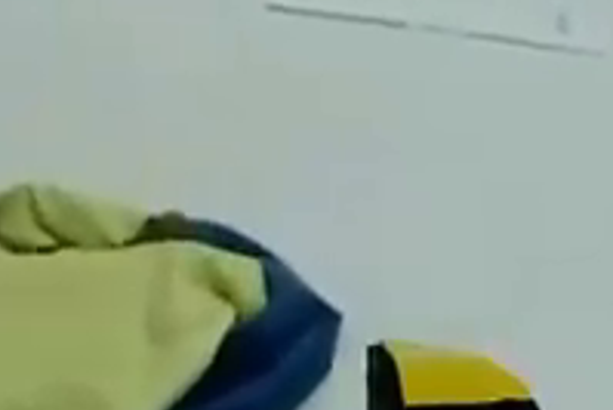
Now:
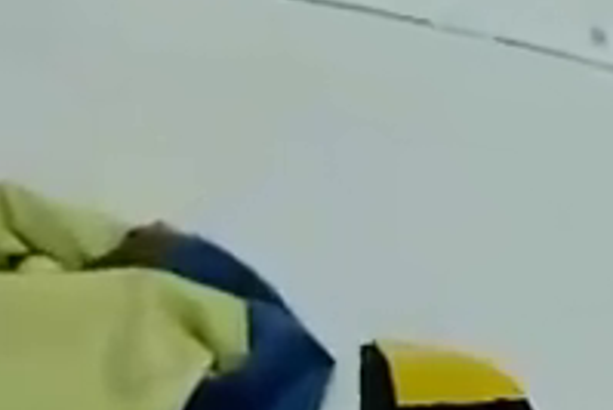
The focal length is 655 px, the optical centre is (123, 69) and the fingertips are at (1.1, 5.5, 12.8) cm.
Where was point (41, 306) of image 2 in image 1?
[80, 277]
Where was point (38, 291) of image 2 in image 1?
[76, 266]
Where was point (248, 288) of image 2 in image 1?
[261, 254]
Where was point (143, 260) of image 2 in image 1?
[167, 236]
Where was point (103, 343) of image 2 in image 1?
[139, 303]
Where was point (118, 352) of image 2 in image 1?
[153, 309]
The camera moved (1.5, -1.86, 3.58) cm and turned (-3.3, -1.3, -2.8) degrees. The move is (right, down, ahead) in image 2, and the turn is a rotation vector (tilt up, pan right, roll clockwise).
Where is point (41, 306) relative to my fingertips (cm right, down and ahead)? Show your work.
Match in image 1: (80, 277)
Lens distortion: large, but it mostly cancels out here
Without the rotation = (80, 277) rotated by (3.3, 1.3, 2.8) degrees = (86, 234)
Disparity in y = 234 - 306 = -72 px
Pixels from centre = 234 - 69 = 165 px
Depth = (focal length * move down - pixels from centre * move ahead) / disparity = (655 * (-1.86) - 165 * 3.58) / (-72) = (-1218.3 - 590.7) / (-72) = -1809 / (-72) = 25.1 cm
Right of the camera ~ -3.3 cm
Down from the camera ~ 9.6 cm
From the fingertips = (right, down, depth) - fingertips = (-3.3, 9.6, 25.1) - (1.1, 5.5, 12.8) = (-4.4, 4.1, 12.3) cm
Is that point where the fingertips would close? no
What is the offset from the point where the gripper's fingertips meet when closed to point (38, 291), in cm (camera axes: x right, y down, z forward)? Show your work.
Match in image 1: (76, 266)
Lens distortion: small
Without the rotation = (76, 266) rotated by (3.3, 1.3, 2.8) degrees = (83, 223)
Disparity in y = 223 - 291 = -68 px
Pixels from centre = 223 - 69 = 154 px
Depth = (focal length * move down - pixels from centre * move ahead) / disparity = (655 * (-1.86) - 154 * 3.58) / (-68) = (-1218.3 - 551.32) / (-68) = -1769.62 / (-68) = 26.0 cm
Right of the camera ~ -3.5 cm
Down from the camera ~ 9.2 cm
From the fingertips = (right, down, depth) - fingertips = (-3.5, 9.2, 26.0) - (1.1, 5.5, 12.8) = (-4.6, 3.7, 13.2) cm
Is that point where the fingertips would close? no
